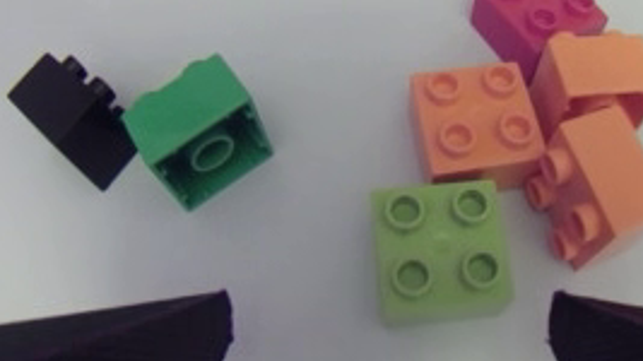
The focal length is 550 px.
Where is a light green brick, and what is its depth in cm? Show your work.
Location: (439, 244)
Endpoints: (435, 183), (447, 320)
Size in pixels = sqrt((447 - 435)**2 + (320 - 183)**2) = 138 px
Real size ~ 3.3 cm
Depth = focal length * real size / size in pixels = 550 * 3.3 / 138 = 13.2 cm
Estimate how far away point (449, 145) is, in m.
0.137
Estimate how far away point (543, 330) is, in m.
0.139
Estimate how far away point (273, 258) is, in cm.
14.7
